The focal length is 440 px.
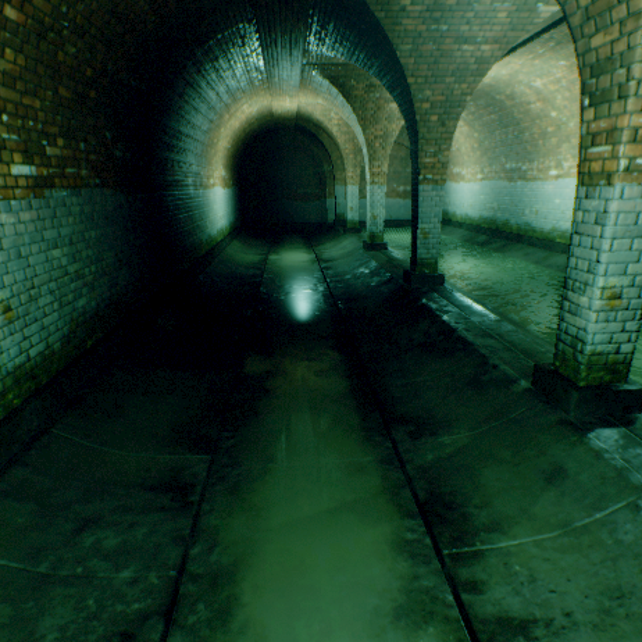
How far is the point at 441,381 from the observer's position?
4.98m

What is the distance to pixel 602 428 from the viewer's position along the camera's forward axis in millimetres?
3446

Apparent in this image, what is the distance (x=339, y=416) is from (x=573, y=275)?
8.41 ft

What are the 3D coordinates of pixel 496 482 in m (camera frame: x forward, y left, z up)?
(3.29, -1.33, -1.23)

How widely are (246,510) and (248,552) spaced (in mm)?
420

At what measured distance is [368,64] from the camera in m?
8.10

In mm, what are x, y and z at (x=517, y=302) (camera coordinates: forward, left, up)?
(9077, -4016, 356)

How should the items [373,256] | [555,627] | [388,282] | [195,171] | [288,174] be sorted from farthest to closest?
[288,174], [373,256], [195,171], [388,282], [555,627]

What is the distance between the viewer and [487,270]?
12.5 meters

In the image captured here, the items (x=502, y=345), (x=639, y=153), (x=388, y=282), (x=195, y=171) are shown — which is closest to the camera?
(x=639, y=153)

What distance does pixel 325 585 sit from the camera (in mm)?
2668

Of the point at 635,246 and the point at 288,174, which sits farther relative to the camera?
the point at 288,174

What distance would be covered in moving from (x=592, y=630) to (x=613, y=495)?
932 millimetres

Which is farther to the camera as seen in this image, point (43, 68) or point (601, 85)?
point (43, 68)

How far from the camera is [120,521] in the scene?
9.94ft

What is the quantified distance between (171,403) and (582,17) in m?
4.83

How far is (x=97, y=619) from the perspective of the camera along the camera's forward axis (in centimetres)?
234

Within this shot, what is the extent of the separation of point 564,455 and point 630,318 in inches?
48.0

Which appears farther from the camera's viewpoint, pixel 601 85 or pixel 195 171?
pixel 195 171

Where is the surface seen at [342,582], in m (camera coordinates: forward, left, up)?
(2.68, -0.14, -1.64)

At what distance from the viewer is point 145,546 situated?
283cm

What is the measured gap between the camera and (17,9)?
11.5ft

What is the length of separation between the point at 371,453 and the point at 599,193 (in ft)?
9.13
